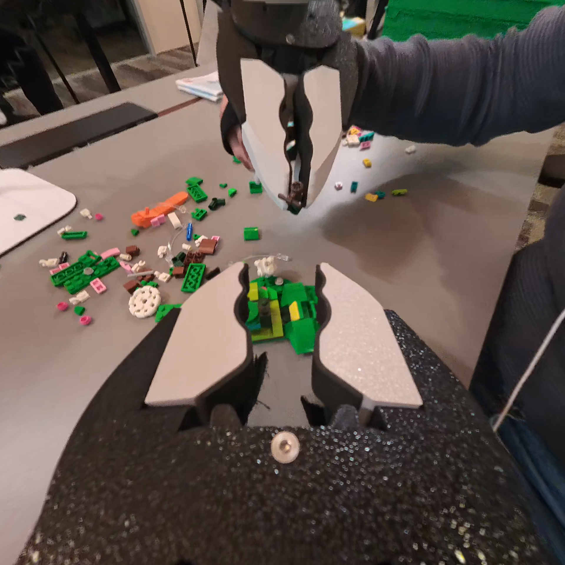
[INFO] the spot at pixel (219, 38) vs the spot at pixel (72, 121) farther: spot at pixel (72, 121)
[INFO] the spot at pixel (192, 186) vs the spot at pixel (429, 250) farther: spot at pixel (192, 186)
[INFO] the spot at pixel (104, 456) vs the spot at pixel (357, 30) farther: spot at pixel (357, 30)
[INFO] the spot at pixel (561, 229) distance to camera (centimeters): 19.8
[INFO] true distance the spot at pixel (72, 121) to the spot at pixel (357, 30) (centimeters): 69.0
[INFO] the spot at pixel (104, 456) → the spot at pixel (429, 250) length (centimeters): 28.8
